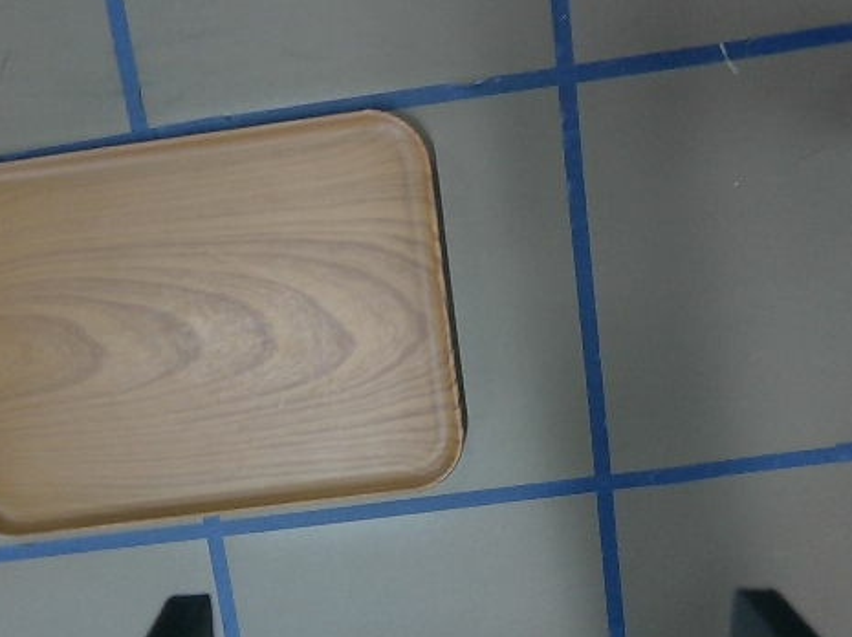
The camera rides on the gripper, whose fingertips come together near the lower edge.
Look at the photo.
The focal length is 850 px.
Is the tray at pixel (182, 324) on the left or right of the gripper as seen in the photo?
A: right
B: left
B
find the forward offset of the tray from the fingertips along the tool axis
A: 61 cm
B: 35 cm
B
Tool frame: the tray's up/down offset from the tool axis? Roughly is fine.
Up 1 cm
